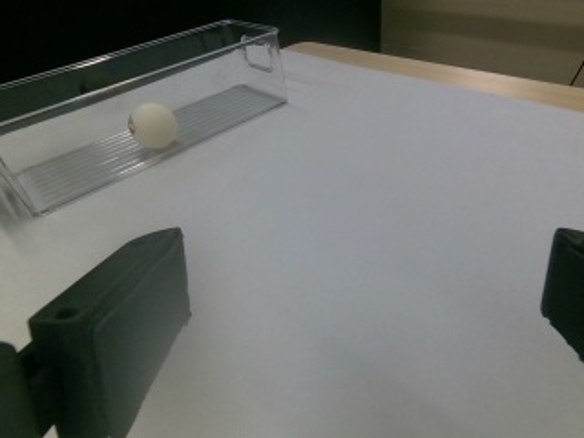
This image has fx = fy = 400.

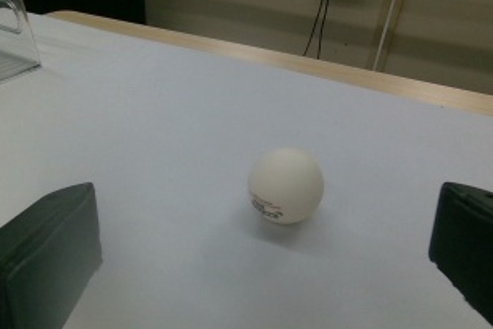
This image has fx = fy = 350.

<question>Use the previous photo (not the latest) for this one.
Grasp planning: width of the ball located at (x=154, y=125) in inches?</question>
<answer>That'd be about 1.5 in.</answer>
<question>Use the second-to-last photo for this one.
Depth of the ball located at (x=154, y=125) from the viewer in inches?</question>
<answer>The camera is 12.9 in from the ball located at (x=154, y=125).</answer>
